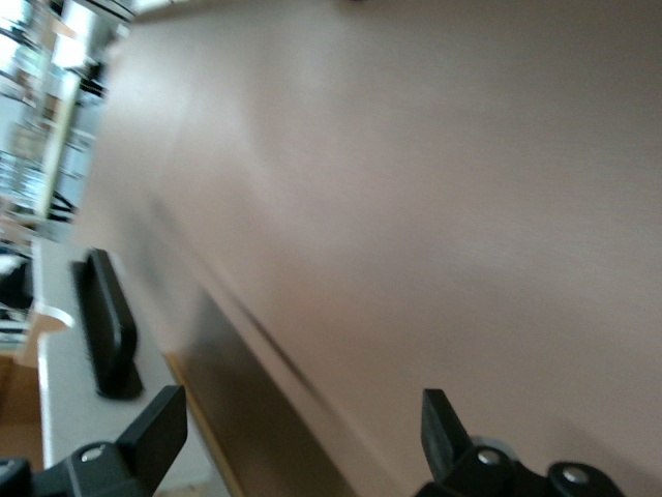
- Would you say the handle is less than 0.2 m from the gripper's fingertips?
- nope
